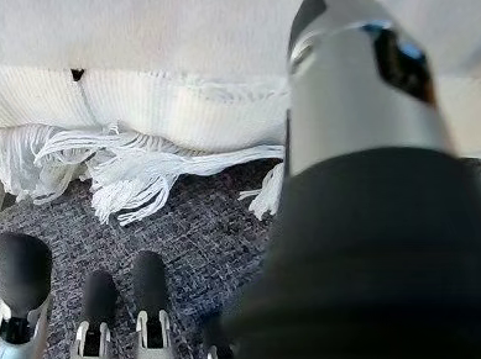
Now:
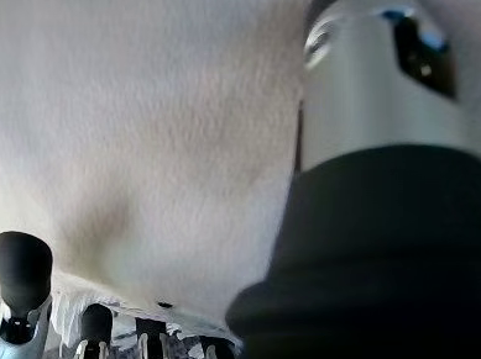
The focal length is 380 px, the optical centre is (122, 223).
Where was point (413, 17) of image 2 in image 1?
on the gripper
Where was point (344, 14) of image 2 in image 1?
on the gripper
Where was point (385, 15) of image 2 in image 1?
on the gripper
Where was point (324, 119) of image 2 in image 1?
on the gripper
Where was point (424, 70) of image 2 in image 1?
on the gripper
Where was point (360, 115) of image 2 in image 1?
on the gripper
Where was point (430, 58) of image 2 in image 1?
on the gripper
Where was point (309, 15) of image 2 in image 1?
on the gripper
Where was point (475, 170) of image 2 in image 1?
on the gripper
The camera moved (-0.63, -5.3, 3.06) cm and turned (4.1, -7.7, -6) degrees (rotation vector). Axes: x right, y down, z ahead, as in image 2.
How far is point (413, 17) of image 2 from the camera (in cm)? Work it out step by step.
In image 1: it moves with the camera, so can't triangulate
Depth by eye ≈ 6.0 cm
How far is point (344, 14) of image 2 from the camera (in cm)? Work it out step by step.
In image 1: it moves with the camera, so can't triangulate
Depth by eye ≈ 6.6 cm
